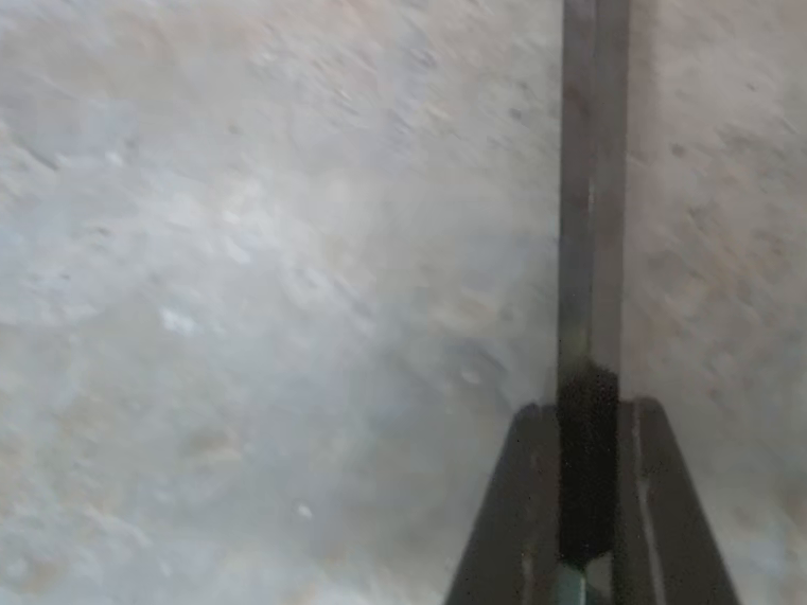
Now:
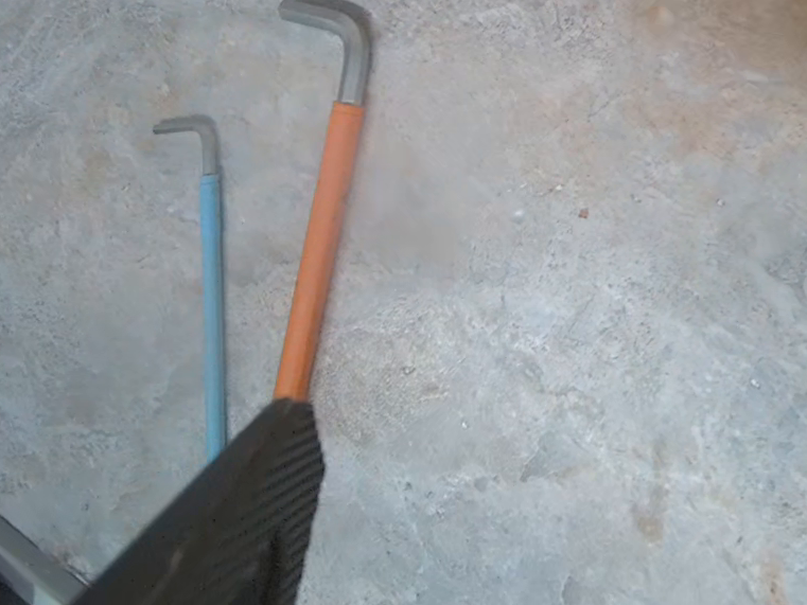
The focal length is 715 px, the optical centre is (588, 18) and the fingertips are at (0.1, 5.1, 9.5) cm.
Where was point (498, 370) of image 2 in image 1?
[396, 372]
